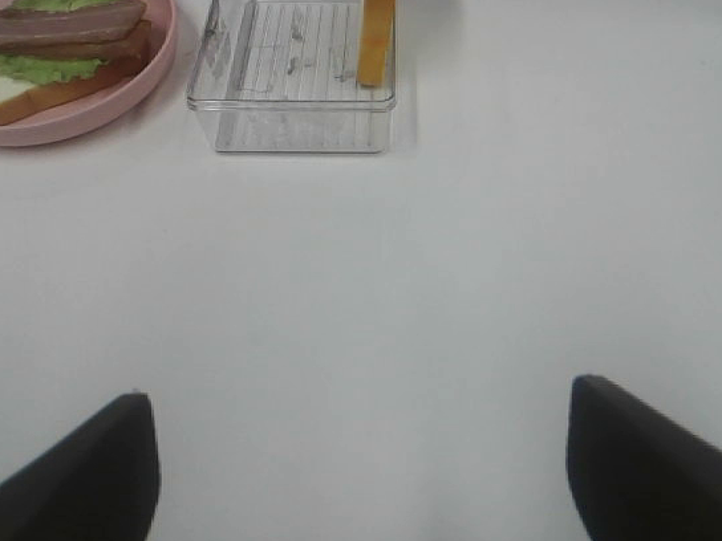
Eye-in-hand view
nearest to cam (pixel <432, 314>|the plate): Pixel <432, 314>.
